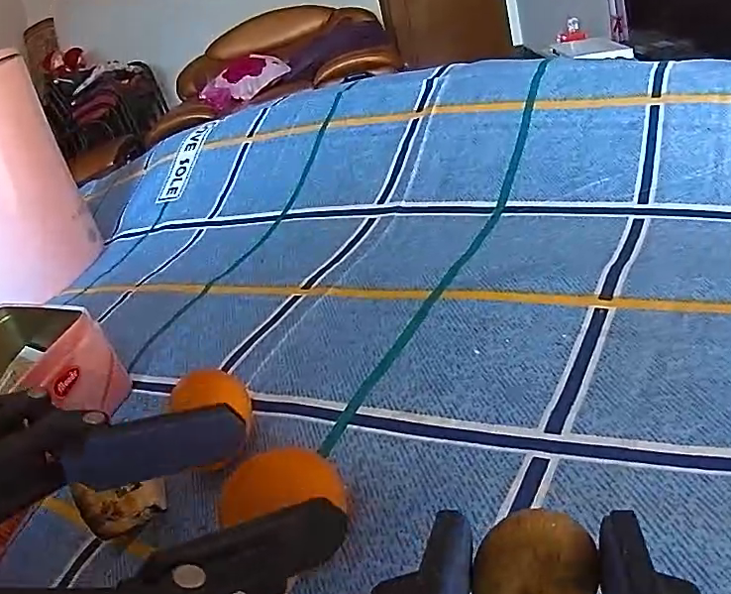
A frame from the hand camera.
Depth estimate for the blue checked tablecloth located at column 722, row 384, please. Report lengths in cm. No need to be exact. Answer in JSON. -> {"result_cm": 17}
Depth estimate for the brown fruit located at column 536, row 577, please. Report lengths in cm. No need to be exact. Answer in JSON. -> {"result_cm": 9}
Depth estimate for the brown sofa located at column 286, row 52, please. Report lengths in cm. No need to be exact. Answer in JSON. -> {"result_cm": 355}
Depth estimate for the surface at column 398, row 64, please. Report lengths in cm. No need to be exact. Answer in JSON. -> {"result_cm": 332}
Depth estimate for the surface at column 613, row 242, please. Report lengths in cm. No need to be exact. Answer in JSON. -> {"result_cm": 27}
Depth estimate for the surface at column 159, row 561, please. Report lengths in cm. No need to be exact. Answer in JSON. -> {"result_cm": 12}
